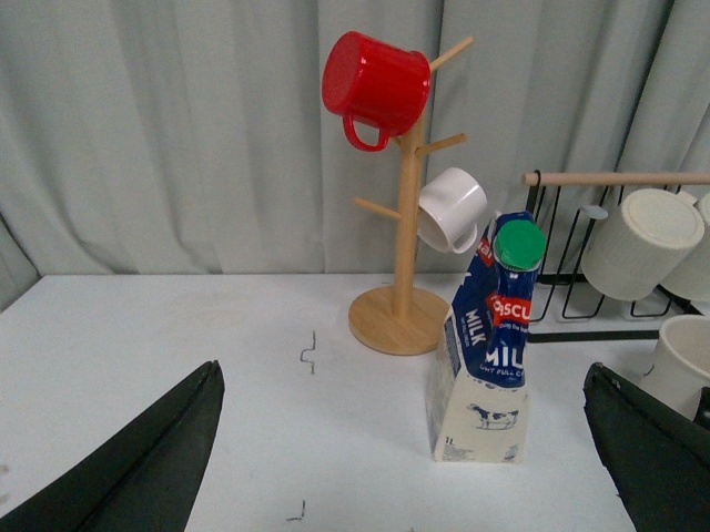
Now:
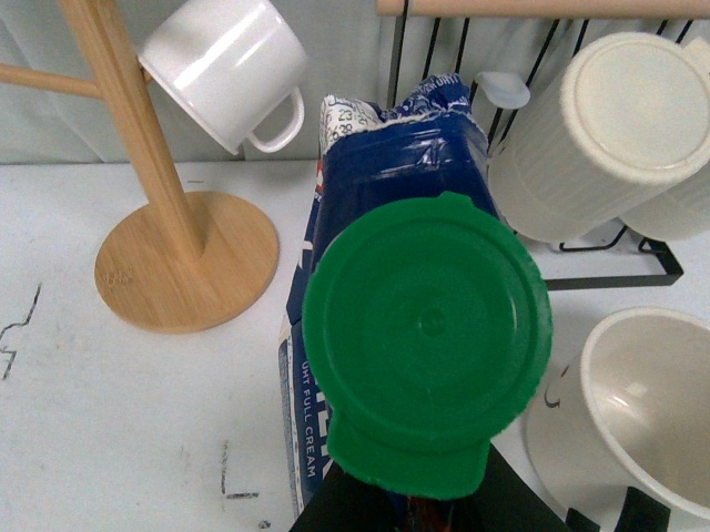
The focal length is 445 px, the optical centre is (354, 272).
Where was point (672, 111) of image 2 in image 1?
[678, 219]
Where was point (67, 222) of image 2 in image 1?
[317, 301]
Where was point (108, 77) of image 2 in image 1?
[408, 210]
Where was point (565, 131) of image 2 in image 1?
[627, 228]
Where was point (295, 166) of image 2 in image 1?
[446, 275]
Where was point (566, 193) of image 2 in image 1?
[633, 261]
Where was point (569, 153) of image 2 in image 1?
[631, 239]
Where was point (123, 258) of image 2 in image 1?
[364, 316]
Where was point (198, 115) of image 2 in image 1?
[444, 227]
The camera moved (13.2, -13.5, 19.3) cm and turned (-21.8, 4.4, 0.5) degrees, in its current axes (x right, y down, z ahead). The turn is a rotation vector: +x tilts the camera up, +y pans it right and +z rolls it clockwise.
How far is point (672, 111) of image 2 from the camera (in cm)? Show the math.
Match in image 1: (678, 219)
Lens distortion: small
Corrected for the turn = (678, 219) rotated by (21.8, -4.4, -0.5) degrees = (664, 35)
Disparity in y = 35 - 111 = -76 px
Pixels from centre = 35 - 272 = -237 px
Depth = (focal length × move down - pixels from centre × move ahead) / disparity = (445 × (-13.5) - (-237) × 19.3) / (-76) = (-6007.5 - (-4574.1)) / (-76) = -1433.4 / (-76) = 18.9 cm
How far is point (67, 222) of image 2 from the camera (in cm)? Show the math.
Match in image 1: (317, 301)
Lens distortion: small
Corrected for the turn = (317, 301) rotated by (21.8, -4.4, -0.5) degrees = (279, 127)
Disparity in x = 279 - 67 = 212 px
Pixels from centre = 279 - 354 = -75 px
Depth = (focal length × move right - pixels from centre × move ahead) / disparity = (445 × 13.2 - (-75) × 19.3) / 212 = (5874 - (-1447.5)) / 212 = 7321.5 / 212 = 34.5 cm
